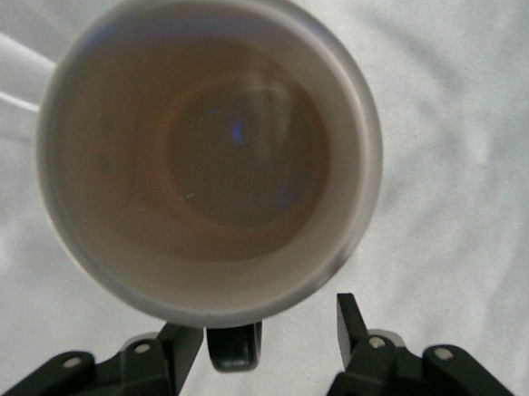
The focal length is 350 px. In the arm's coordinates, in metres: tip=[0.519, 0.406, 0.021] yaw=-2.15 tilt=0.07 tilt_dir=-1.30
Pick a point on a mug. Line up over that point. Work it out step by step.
Mug: pixel (209, 135)
Where the gripper would land: (269, 307)
Gap right in the image ≈ -0.026 m
Gap up in the image ≈ 0.081 m
Image right, in the arm's axes = (cos(yaw), sin(yaw)) = (cos(-2.15), sin(-2.15)) = (-0.547, -0.837)
Image up, in the arm's axes = (-sin(yaw), cos(yaw)) = (0.837, -0.547)
Move = gap right × image right + gap up × image up = -0.026 × (-0.547, -0.837) + 0.081 × (0.837, -0.547) = (0.082, -0.023) m
New position = tip + move = (0.519, 0.406) + (0.082, -0.023) = (0.601, 0.383) m
Distance to move = √(0.082² + (-0.023)²) = 0.085 m
Lined up before moving (within 0.02 m)? 0.085 ≥ 0.02, so no
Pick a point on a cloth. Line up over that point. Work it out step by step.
Cloth: pixel (465, 47)
Where the gripper would land: (269, 307)
Gap right in the image ≈ 0.105 m
Gap up in the image ≈ 0.127 m
Image right, in the arm's axes = (cos(yaw), sin(yaw)) = (cos(-2.15), sin(-2.15)) = (-0.547, -0.837)
Image up, in the arm's axes = (-sin(yaw), cos(yaw)) = (0.837, -0.547)
Move = gap right × image right + gap up × image up = 0.105 × (-0.547, -0.837) + 0.127 × (0.837, -0.547) = (0.049, -0.157) m
New position = tip + move = (0.519, 0.406) + (0.049, -0.157) = (0.568, 0.249) m
Distance to move = √(0.049² + (-0.157)²) = 0.164 m
Lined up before moving (within 0.02 m)? 0.164 ≥ 0.02, so no
